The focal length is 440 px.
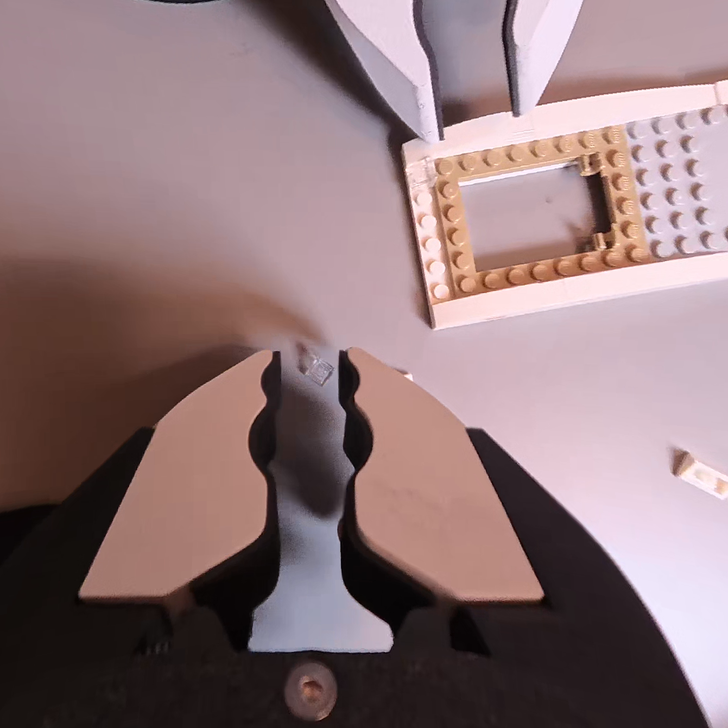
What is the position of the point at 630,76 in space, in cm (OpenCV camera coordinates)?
(9.0, -9.9, 17.0)

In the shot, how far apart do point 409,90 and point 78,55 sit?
0.12m

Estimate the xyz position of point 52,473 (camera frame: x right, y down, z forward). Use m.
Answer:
(-0.113, 0.039, 0.142)

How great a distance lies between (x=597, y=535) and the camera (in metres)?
0.16

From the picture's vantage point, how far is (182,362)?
149mm

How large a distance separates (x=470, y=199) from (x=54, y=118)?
0.503 ft

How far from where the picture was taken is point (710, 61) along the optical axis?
17.2 centimetres

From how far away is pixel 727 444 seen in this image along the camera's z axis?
164mm

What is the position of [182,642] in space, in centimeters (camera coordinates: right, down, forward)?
(-2.4, 3.6, 5.3)

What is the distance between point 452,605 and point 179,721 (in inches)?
1.49

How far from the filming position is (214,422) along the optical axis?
9.2 centimetres

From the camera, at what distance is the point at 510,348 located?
16.0 cm

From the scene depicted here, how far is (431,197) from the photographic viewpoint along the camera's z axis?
158 mm

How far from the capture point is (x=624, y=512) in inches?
6.27

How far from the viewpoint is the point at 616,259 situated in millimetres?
158

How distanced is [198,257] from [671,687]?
0.515 feet
